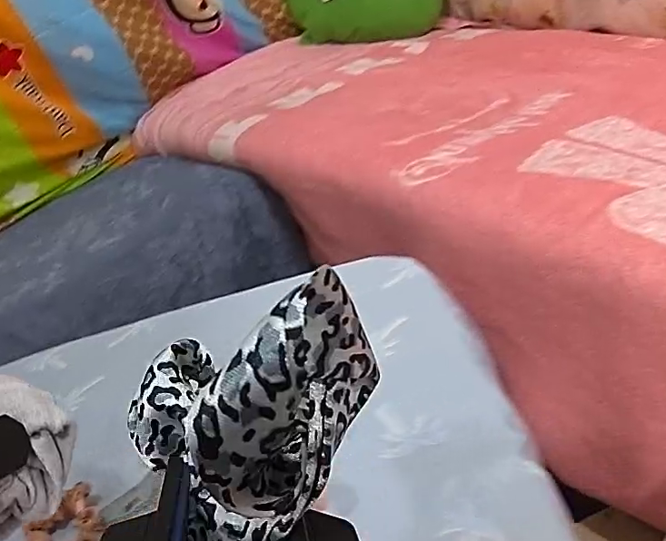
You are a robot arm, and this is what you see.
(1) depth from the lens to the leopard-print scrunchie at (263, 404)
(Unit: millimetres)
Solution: 97
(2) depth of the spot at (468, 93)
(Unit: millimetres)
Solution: 727
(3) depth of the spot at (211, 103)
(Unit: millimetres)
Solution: 978
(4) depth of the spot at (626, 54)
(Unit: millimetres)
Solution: 744
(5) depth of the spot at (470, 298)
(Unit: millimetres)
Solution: 505
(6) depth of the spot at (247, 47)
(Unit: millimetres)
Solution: 1156
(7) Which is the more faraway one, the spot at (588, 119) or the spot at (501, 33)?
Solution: spot at (501, 33)
